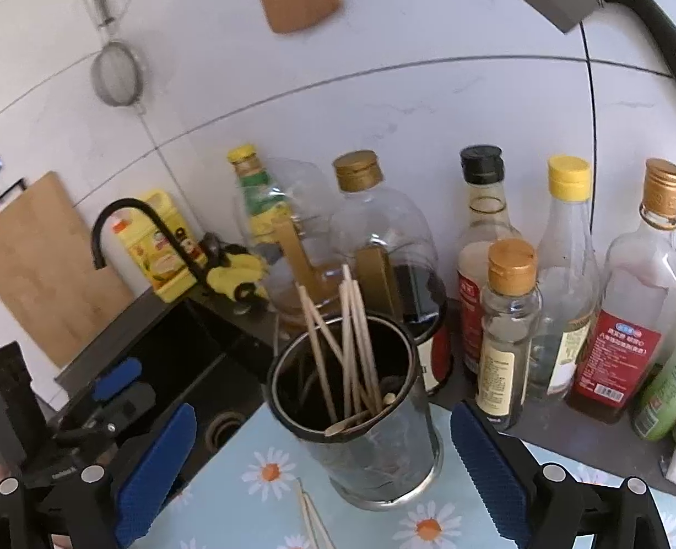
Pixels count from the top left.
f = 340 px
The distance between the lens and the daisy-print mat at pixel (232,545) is 0.261 meters.
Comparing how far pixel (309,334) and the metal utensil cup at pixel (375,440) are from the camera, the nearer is the metal utensil cup at pixel (375,440).
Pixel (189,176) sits 0.657 meters from the camera.
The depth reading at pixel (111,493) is 0.055 meters.
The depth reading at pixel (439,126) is 0.270 meters.
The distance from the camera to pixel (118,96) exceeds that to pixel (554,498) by 0.445 meters.
